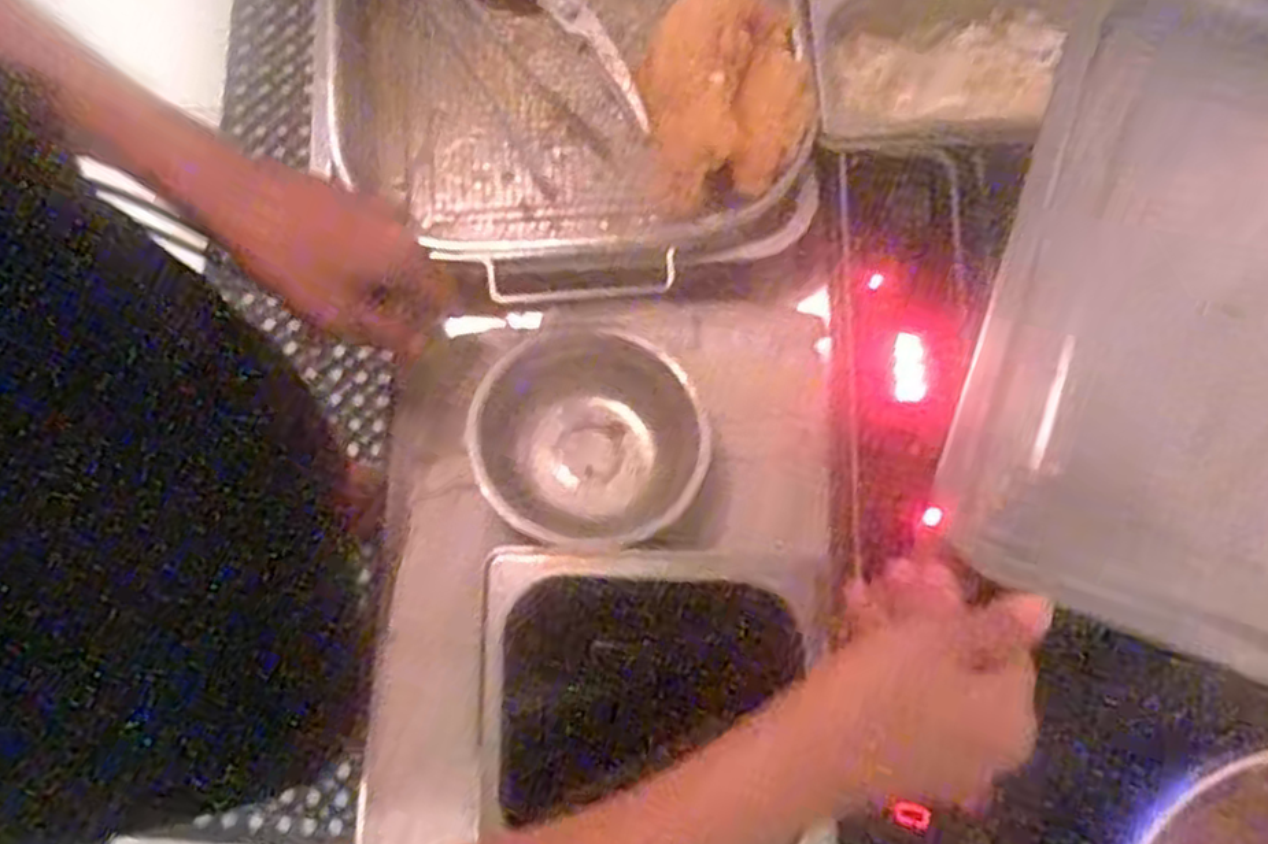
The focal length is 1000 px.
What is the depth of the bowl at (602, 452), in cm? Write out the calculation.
Opposite edges: (464, 438), (710, 438)
True span ≈ 14.4 cm
Apparent span = 710 - 464 = 246 px
Distance from the camera = focal length · true span / apparent span = 1000 · 14.4 / 246 = 58.5 cm
